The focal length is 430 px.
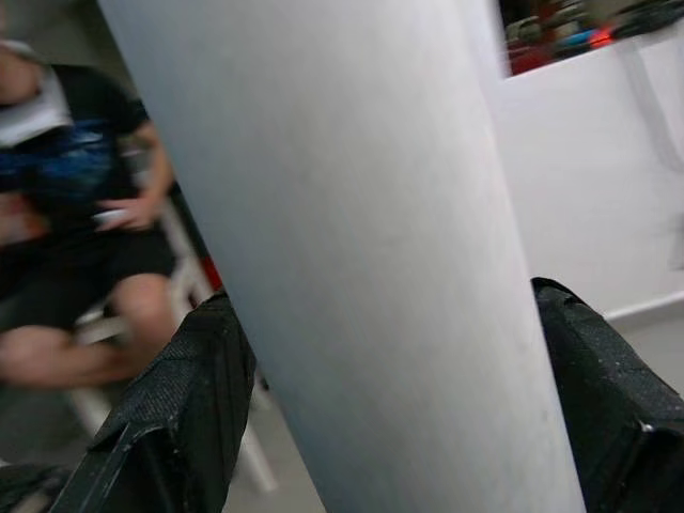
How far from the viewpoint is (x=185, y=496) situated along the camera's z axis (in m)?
0.061

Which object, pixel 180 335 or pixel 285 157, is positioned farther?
pixel 180 335

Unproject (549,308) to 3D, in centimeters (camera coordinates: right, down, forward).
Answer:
(3.7, 1.1, 7.5)

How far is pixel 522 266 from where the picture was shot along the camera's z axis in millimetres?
60

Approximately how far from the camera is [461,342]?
0.056 m

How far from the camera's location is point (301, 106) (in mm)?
52

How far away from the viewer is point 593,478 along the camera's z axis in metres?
0.064

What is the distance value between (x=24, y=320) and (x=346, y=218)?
3.549ft

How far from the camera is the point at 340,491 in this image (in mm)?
62

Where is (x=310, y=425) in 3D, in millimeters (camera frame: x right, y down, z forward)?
(-4, 26, 62)

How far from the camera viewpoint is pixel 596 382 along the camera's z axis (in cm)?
6.5

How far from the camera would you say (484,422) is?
0.057m

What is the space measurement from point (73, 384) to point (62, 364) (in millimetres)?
47

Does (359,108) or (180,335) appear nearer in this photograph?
(359,108)

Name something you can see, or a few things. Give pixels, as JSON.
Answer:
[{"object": "seated person", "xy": [75, 191]}]

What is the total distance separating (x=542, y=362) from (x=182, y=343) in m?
0.058

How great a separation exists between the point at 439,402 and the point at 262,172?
1.47 inches
